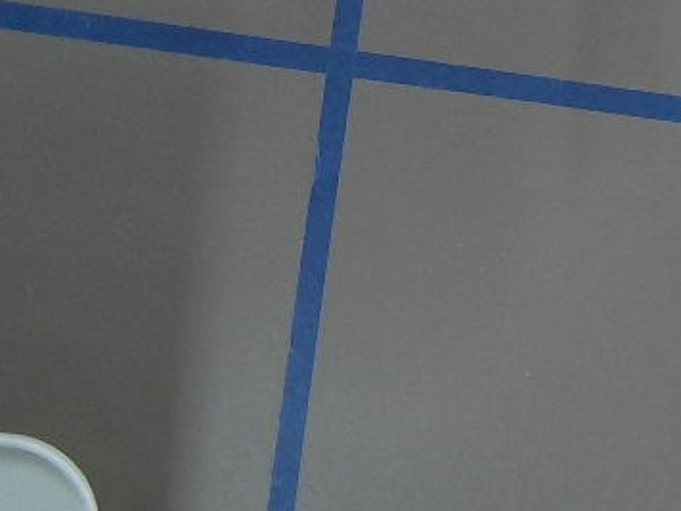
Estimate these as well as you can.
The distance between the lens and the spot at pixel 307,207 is 335 millimetres.
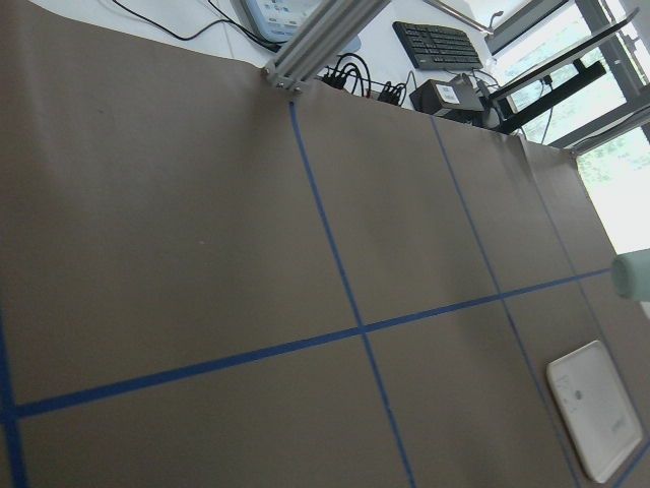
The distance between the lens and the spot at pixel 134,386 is 424 millimetres.
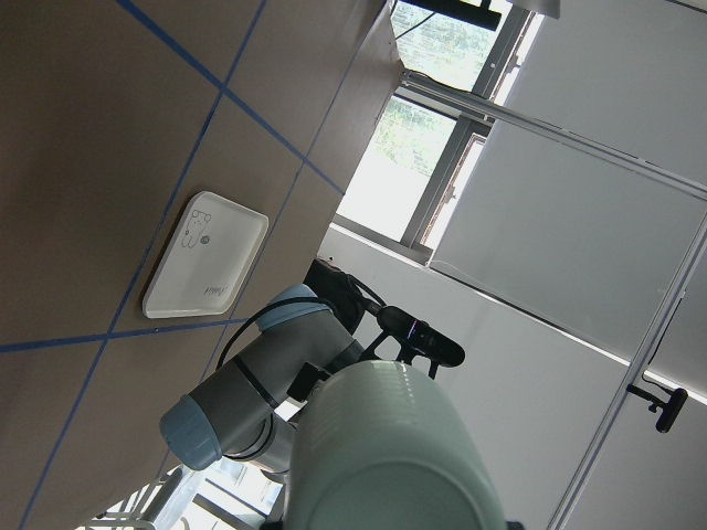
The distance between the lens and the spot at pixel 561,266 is 2557 millimetres.
